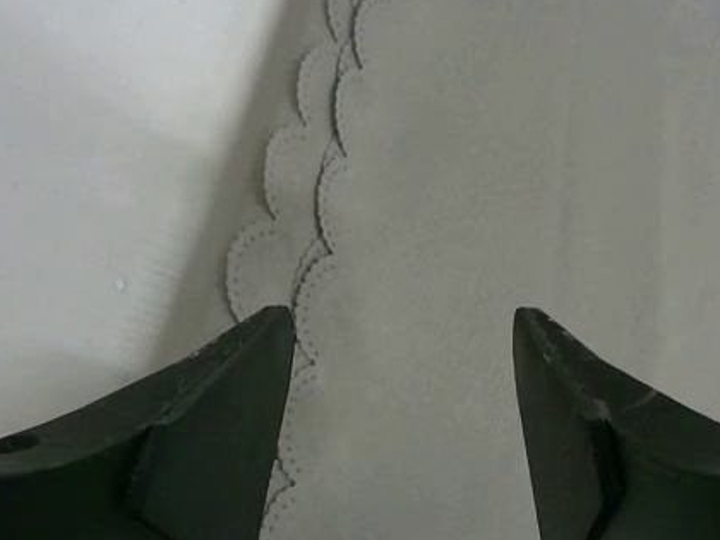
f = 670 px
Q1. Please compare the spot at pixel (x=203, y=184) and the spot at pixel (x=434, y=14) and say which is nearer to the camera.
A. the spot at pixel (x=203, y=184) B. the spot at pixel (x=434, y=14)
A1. A. the spot at pixel (x=203, y=184)

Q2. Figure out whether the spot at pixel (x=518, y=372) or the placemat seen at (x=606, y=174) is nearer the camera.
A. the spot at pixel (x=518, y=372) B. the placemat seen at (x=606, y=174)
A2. A. the spot at pixel (x=518, y=372)

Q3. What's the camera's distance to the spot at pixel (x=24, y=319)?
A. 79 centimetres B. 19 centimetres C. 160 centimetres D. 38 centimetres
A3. B. 19 centimetres

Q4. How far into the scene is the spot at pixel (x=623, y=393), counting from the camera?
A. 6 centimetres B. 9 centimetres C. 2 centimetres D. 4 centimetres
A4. B. 9 centimetres

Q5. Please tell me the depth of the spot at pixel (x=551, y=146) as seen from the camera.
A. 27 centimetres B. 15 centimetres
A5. A. 27 centimetres

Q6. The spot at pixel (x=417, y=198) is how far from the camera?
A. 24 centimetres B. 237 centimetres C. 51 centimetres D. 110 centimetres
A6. A. 24 centimetres

